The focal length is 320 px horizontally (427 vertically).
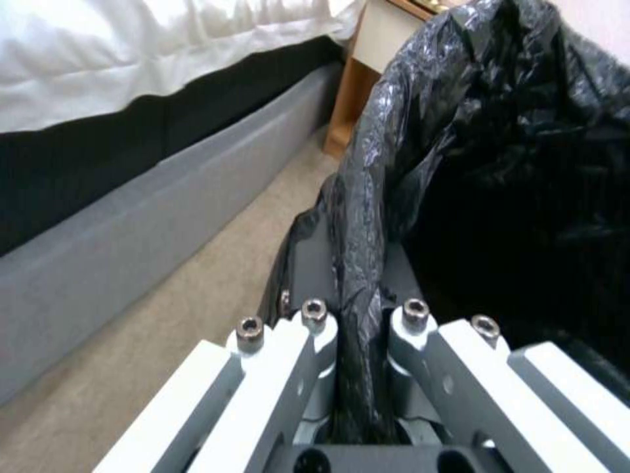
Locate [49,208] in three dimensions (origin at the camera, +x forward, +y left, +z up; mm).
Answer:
(386, 323, 24)

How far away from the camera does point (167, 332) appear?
578 mm

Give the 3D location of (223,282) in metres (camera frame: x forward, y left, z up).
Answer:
(0.684, 0.195, -0.075)

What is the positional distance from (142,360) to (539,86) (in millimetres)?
588

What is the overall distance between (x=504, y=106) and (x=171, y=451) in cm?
18.1

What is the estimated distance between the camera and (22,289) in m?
0.378

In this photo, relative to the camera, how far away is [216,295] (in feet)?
2.160

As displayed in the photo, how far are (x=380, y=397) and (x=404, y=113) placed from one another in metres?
0.089

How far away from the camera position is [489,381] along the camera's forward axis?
2.71 inches

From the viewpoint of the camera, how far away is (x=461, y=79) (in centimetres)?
15.1

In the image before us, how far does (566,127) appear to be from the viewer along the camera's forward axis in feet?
0.536

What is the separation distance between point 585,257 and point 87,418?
0.591m

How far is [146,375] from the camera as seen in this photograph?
20.57 inches

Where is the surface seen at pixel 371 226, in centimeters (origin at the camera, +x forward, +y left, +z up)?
(11.1, -1.9, 0.2)

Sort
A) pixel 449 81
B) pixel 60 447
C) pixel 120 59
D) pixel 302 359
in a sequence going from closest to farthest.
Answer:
pixel 302 359 → pixel 449 81 → pixel 120 59 → pixel 60 447

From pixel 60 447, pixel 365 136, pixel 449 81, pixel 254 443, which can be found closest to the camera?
pixel 254 443

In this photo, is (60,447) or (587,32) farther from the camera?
(587,32)

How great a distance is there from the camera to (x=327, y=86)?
3.708 feet

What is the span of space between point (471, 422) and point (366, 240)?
0.051 meters

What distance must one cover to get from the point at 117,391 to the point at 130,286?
0.131 m

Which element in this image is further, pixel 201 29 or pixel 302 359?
pixel 201 29

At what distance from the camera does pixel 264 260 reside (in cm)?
75.8

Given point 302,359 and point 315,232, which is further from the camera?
point 315,232
